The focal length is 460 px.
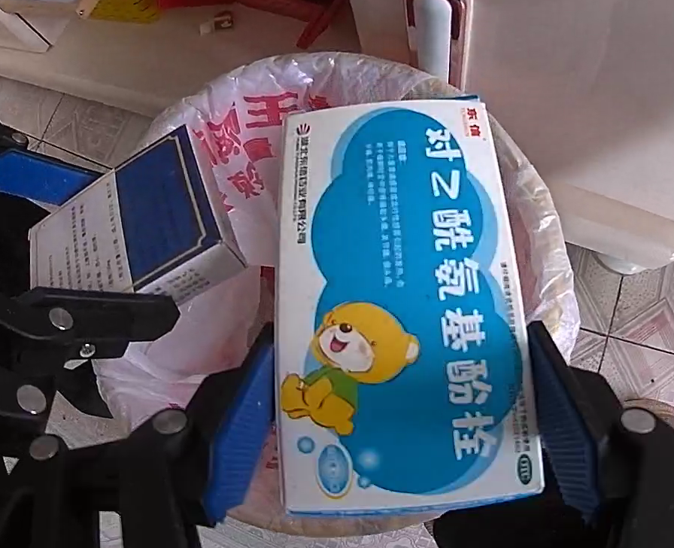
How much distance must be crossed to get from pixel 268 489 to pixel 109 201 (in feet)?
0.529

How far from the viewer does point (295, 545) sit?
0.428 m

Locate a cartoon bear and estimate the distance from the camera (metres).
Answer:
[358,345], 0.104 metres

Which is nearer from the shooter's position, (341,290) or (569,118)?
(341,290)

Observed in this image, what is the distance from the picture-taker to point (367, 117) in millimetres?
122

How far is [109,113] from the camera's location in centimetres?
55.4

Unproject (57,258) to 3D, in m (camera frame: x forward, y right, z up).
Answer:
(0.149, -0.104, 0.002)

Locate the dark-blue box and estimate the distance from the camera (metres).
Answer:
[151,216], 0.144 metres

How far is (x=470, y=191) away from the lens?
11.1cm

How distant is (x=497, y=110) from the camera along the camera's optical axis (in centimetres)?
25.0

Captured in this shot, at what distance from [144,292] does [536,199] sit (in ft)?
0.538

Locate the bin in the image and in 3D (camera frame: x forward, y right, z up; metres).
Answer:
(550, 246), at (0.186, 0.092, 0.011)

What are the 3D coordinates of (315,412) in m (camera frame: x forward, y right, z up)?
(0.101, -0.005, -0.031)

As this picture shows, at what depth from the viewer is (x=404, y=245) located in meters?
0.109

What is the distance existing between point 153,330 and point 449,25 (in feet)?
0.558

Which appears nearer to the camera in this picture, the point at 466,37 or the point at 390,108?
the point at 390,108

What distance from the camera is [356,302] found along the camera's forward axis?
108mm

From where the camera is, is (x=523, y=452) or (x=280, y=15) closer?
(x=523, y=452)

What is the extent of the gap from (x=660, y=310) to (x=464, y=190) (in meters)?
0.403

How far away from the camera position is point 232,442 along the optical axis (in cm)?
8.3
